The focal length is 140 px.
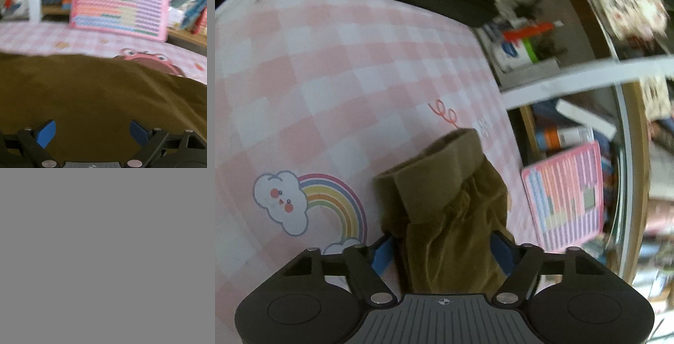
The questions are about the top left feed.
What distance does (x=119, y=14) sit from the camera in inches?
15.81

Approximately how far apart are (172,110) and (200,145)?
13.8 cm

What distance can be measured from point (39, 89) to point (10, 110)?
48 millimetres

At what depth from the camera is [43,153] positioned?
0.201ft

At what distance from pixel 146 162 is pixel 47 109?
0.449ft

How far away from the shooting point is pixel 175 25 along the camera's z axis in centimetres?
45.8

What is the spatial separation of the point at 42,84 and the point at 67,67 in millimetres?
49

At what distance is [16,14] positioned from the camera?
466mm

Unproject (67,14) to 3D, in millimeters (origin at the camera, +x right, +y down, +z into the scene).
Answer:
(-120, -241, 452)

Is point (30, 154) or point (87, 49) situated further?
point (87, 49)

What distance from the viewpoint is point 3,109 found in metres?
0.149

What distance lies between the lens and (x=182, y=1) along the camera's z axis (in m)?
0.422

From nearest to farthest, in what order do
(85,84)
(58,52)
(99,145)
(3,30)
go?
(99,145)
(85,84)
(58,52)
(3,30)

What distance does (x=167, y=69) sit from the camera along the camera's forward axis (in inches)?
12.82

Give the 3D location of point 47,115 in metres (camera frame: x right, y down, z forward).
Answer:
(-0.066, 0.038, 0.158)

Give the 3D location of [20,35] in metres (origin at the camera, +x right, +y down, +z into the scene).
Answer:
(-0.238, -0.145, 0.354)

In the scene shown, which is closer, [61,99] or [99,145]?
[99,145]

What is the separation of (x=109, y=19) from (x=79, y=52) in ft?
0.550

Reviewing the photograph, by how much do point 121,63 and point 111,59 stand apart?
19 millimetres

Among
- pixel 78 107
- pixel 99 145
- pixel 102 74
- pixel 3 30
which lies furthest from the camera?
pixel 3 30

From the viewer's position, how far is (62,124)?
15.5 centimetres

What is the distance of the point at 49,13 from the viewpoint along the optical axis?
0.439 metres

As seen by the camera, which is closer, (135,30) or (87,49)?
(87,49)
